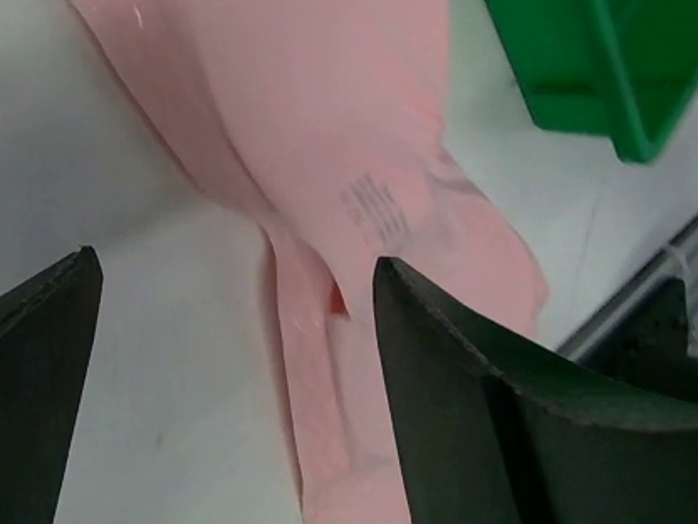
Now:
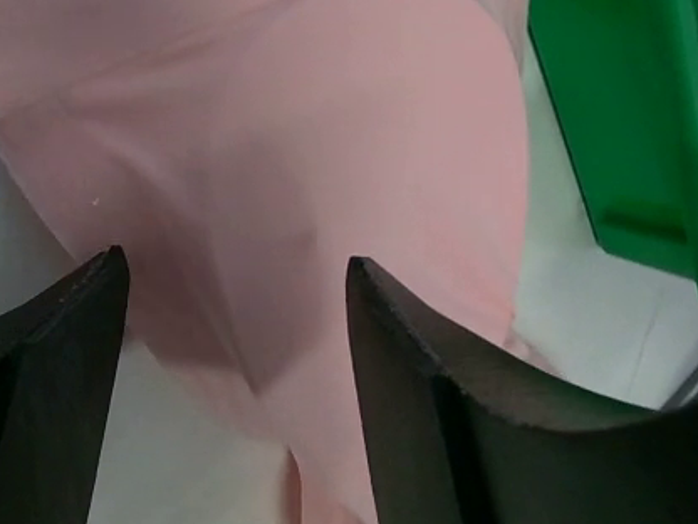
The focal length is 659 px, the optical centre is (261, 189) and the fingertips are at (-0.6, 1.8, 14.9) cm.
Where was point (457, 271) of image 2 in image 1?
[393, 87]
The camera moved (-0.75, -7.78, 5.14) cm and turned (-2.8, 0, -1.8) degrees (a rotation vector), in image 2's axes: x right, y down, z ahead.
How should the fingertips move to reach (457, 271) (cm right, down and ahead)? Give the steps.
Match in image 1: (393, 87)
Lens distortion: small
Corrected for the turn = (393, 87) rotated by (2.8, 0, 1.8) degrees = (398, 58)
Parallax in y = 58 − 271 = -213 px
Pixels from centre = 58 − 189 = -131 px
Depth = (focal length × move down − pixels from centre × move ahead) / parallax = (659 × (-7.78) − (-131) × 5.14) / (-213) = (-5127.02 − (-673.34)) / (-213) = -4453.68 / (-213) = 20.9 cm
Right of the camera = (x − centre x) × depth / focal length = (457 − 261) × 20.9 / 659 = 6.2 cm
Down from the camera = (y − centre y) × depth / focal length = (271 − 189) × 20.9 / 659 = 2.6 cm
From the fingertips = (right, down, depth) − fingertips = (6.2, 2.6, 20.9) − (-0.6, 1.8, 14.9) = (6.8, 0.8, 6.0) cm
Would closing now pinch that exact spot? no
